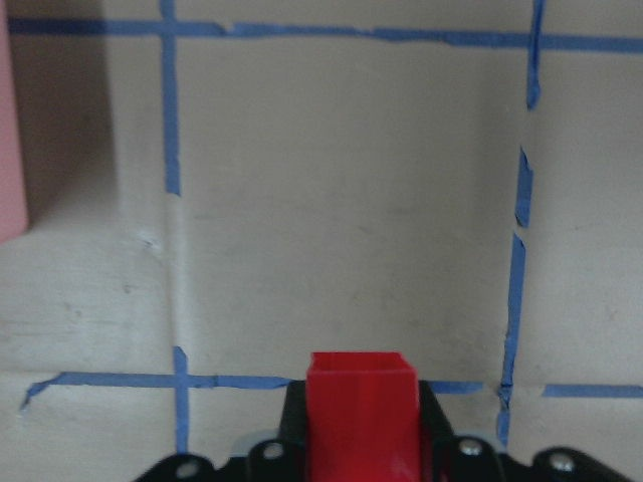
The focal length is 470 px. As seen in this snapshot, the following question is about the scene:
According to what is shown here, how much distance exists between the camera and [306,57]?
0.987ft

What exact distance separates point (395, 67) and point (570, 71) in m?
0.114

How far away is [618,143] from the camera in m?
0.312

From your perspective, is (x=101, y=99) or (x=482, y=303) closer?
(x=101, y=99)

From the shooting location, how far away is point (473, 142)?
31.1cm

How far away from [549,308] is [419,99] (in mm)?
173

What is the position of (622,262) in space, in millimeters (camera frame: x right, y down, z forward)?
(209, 15, 326)

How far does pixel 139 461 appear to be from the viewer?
0.351m

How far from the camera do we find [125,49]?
0.981 feet

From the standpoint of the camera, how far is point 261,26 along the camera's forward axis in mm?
297

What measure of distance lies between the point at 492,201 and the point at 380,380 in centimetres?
21.8

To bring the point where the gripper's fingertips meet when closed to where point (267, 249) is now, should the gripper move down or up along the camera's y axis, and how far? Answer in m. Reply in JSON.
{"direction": "up", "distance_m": 0.052}

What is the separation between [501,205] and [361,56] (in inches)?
5.38

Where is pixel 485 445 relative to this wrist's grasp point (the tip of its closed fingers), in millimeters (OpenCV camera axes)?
(27, -8, -47)

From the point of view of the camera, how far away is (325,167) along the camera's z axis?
0.313 meters

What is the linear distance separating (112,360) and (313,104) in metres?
0.231

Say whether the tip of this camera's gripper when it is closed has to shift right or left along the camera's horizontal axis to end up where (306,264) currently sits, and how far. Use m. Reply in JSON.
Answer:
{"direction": "left", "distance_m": 0.023}

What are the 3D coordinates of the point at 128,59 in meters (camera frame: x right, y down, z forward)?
(-0.126, -0.117, 0.300)

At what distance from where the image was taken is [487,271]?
327 millimetres

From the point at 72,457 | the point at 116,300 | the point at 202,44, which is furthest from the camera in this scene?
the point at 72,457

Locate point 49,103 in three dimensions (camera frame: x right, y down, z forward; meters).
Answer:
(-0.179, -0.090, 0.305)

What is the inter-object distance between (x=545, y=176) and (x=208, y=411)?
29.1 cm

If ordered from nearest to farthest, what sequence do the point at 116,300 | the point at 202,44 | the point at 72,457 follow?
the point at 202,44 → the point at 116,300 → the point at 72,457

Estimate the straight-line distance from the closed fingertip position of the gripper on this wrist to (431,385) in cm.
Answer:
19.9

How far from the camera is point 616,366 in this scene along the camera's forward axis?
1.116ft

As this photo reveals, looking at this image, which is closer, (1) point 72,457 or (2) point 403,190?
(2) point 403,190

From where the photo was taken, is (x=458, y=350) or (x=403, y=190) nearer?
(x=403, y=190)
